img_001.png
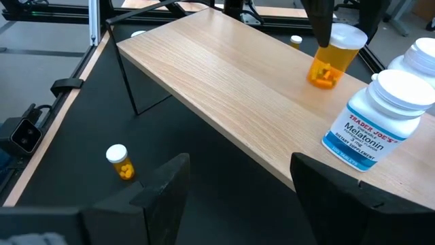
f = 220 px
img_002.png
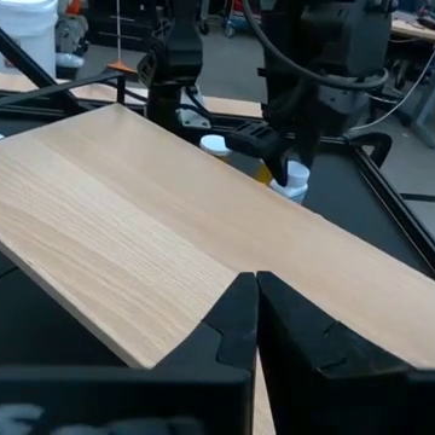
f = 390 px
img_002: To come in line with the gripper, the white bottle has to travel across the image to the left.
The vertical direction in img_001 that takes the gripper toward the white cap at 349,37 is up.
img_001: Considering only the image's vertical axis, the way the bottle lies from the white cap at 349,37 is down.
